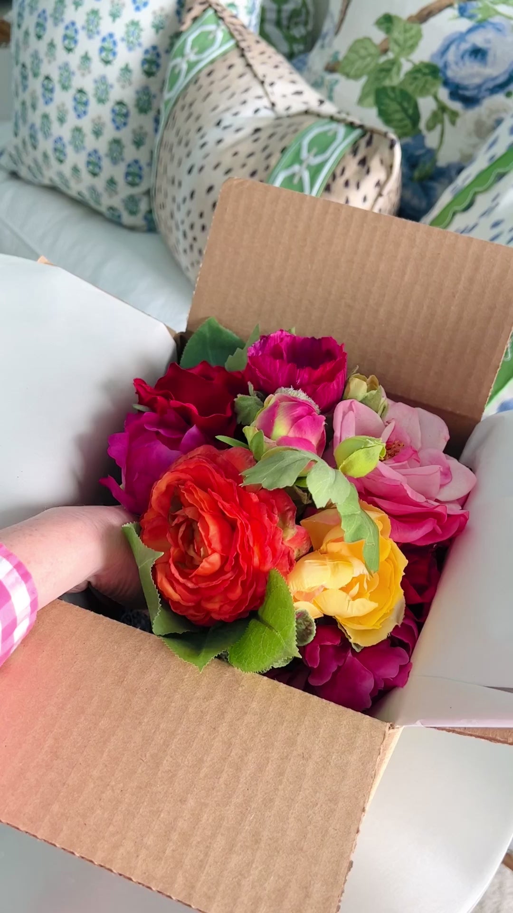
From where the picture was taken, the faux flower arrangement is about 55.1 cm away.
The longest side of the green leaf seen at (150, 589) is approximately 7.2 cm.
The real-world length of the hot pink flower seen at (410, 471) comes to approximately 11.4 cm.
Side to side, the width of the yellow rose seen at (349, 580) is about 8.8 cm.
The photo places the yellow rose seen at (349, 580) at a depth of 53.9 cm.
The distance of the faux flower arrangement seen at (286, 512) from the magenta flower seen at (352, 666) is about 10.7 cm.
